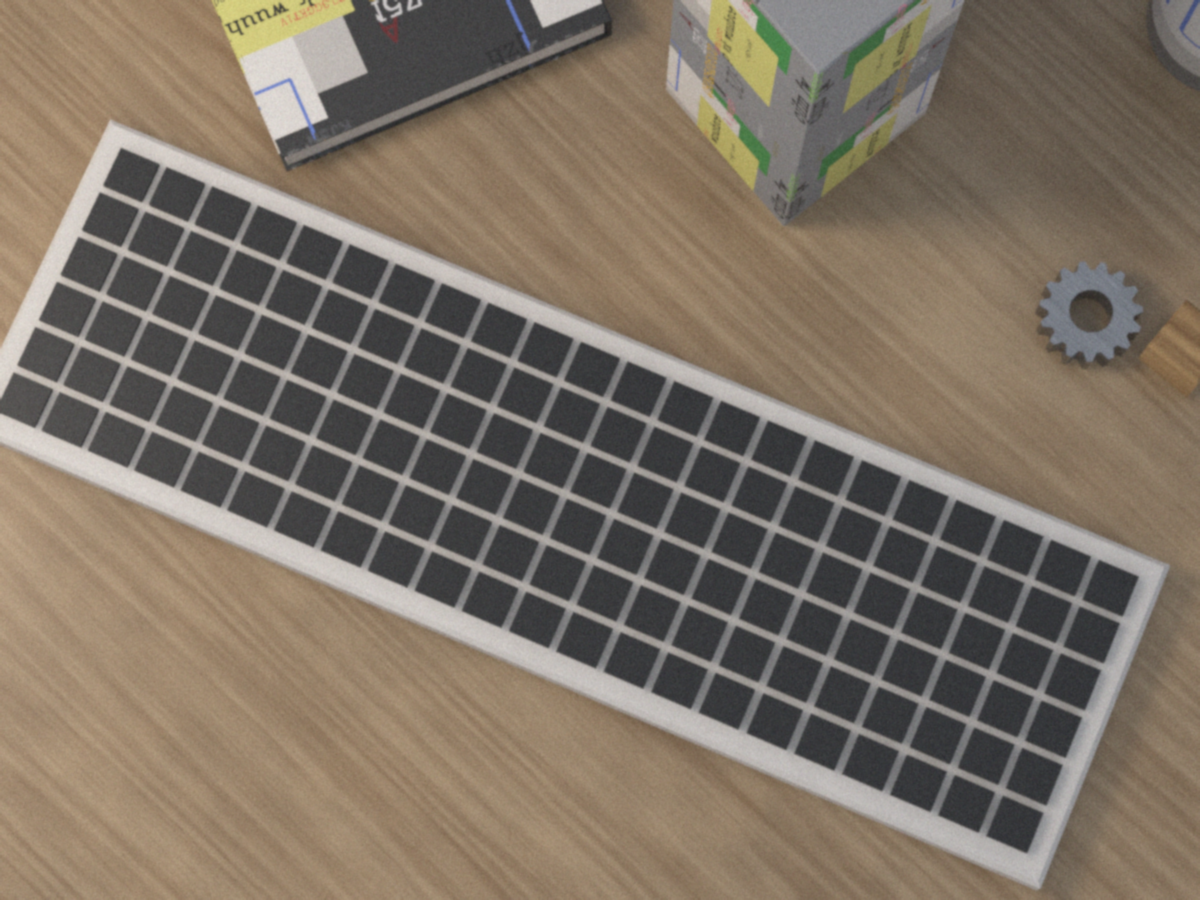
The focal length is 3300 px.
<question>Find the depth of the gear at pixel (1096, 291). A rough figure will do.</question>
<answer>1.2 m.</answer>
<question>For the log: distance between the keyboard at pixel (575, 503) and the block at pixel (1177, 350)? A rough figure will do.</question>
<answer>0.2 m.</answer>
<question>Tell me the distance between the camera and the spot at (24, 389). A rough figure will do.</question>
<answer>1.2 m.</answer>
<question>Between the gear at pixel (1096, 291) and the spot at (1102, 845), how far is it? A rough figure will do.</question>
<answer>0.2 m.</answer>
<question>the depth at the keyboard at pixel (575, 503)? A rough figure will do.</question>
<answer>1.2 m.</answer>
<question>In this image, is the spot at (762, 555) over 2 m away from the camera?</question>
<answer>No.</answer>
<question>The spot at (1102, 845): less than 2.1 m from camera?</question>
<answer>Yes.</answer>
